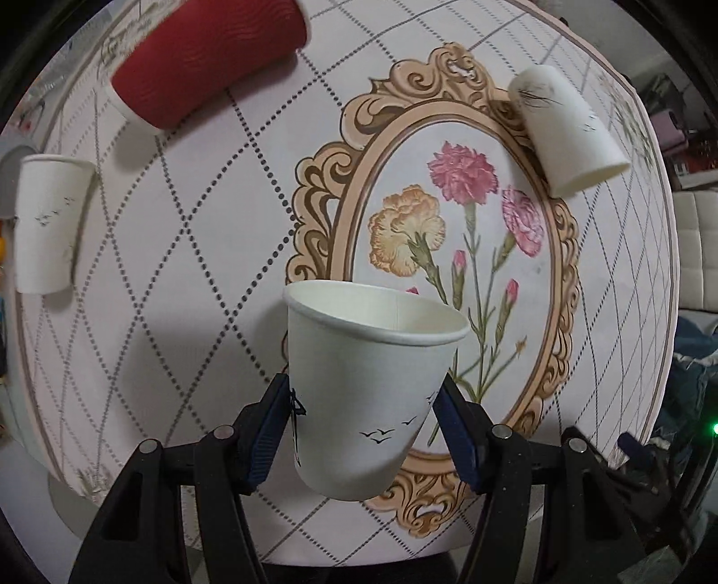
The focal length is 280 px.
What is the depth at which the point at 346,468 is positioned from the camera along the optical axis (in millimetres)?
93

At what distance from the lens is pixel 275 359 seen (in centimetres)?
14.1

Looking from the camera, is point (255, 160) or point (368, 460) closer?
point (368, 460)

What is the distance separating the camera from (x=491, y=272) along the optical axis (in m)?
0.153

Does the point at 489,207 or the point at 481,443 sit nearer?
the point at 481,443

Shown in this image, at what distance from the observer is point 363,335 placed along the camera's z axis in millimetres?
71

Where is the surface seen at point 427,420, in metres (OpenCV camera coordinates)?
(0.041, 0.071, 0.155)

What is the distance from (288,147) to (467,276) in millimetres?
126

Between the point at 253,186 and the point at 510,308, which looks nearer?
the point at 253,186

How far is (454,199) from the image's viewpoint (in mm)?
146

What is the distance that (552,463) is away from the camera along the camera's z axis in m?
0.057

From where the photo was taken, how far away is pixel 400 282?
0.479 ft

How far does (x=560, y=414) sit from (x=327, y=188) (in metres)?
0.243

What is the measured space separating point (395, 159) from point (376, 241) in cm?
5.0

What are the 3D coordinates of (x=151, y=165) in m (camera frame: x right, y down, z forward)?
(-0.133, -0.088, 0.120)

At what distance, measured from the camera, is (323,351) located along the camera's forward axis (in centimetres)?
7.8

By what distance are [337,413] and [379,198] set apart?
11.0 cm

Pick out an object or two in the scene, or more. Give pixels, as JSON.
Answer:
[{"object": "red ribbed cup", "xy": [201, 58]}]
